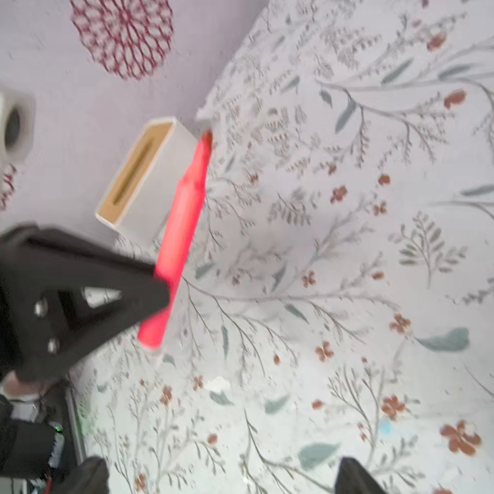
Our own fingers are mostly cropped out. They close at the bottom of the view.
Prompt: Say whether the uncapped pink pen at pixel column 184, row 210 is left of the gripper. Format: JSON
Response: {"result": true}

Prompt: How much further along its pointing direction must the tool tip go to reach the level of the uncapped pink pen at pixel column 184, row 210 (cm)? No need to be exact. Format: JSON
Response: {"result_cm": 11}

